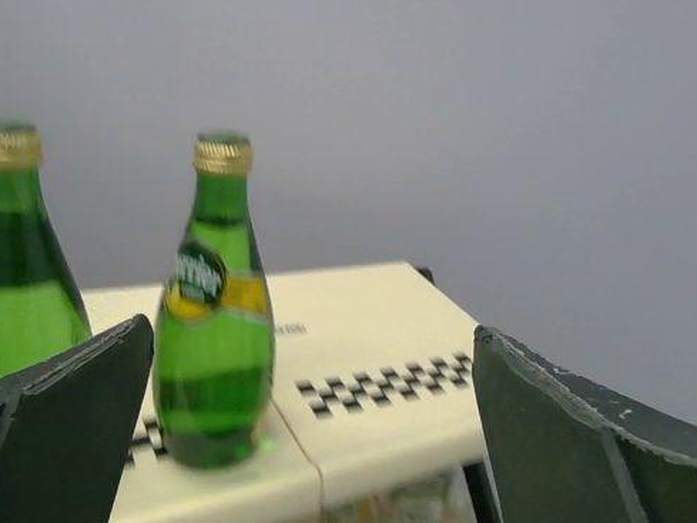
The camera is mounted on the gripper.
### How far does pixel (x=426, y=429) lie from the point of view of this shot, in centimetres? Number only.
38.3

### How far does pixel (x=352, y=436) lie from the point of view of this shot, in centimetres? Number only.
36.4

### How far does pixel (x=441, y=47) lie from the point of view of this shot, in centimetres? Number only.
62.8

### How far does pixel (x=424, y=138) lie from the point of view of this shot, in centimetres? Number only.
67.1

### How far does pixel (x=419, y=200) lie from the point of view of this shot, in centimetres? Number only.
70.4

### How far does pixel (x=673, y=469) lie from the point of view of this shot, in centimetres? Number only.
6.2

